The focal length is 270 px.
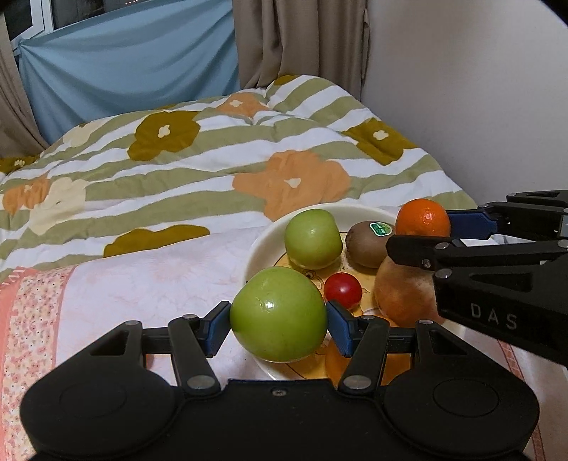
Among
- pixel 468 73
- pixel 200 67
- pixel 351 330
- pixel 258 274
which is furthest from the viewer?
pixel 200 67

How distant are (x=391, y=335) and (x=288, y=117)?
2.590 feet

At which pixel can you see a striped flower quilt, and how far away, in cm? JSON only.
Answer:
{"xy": [213, 148], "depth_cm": 67.5}

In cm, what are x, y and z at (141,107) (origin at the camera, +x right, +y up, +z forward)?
(-70.8, 72.0, 109.0)

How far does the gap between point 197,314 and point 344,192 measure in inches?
18.99

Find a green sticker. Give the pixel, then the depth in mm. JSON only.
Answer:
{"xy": [381, 229], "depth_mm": 229}

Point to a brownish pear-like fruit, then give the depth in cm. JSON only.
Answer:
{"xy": [404, 293], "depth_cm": 16.9}

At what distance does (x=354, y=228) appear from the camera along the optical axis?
240 millimetres

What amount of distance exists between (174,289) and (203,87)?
1.283 meters

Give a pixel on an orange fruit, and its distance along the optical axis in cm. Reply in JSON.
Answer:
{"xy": [335, 363], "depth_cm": 16.0}

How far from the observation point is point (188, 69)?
41.01 inches

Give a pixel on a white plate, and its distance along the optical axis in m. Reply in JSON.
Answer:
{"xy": [256, 248], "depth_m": 0.230}

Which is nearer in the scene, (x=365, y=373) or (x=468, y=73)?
(x=365, y=373)

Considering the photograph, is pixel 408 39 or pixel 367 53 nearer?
pixel 408 39

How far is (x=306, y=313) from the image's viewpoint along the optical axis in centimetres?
12.8

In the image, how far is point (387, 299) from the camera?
7.16 inches

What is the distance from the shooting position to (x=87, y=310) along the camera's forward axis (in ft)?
0.714

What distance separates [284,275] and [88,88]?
147.3cm

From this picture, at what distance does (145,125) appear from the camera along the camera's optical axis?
0.761 meters

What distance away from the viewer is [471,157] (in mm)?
697

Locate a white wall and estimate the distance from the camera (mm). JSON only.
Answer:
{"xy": [479, 88], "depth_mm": 546}

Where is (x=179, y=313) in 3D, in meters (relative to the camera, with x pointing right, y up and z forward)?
(-0.091, -0.060, 0.223)

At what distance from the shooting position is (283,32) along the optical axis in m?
0.789
